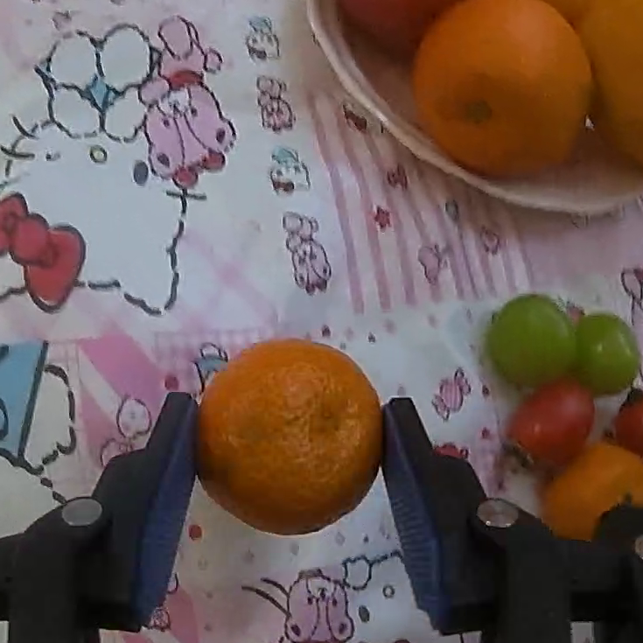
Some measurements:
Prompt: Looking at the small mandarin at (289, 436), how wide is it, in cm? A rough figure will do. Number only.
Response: 4

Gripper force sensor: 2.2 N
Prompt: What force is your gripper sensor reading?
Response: 2.2 N

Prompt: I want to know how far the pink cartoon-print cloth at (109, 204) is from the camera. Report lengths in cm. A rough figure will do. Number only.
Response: 19

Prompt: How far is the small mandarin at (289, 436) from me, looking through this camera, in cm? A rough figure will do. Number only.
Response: 10

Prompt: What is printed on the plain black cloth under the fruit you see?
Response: The cloth isn't plain black; it is pink and white with cartoon characters printed on it.

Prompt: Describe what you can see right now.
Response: A dark two-fingered gripper is around an orange citrus fruit, above a pink and white cloth printed with cartoon characters. A pale dish holding more fruit is at the top right. Small green, red and orange round items sit together on the right side.

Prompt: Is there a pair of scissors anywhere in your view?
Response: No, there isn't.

